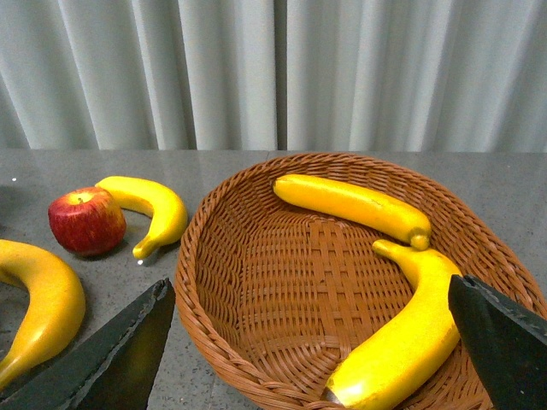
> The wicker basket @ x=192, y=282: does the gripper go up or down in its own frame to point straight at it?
down
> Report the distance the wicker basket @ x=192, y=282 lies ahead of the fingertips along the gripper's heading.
approx. 109 millimeters
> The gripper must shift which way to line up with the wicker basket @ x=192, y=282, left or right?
left
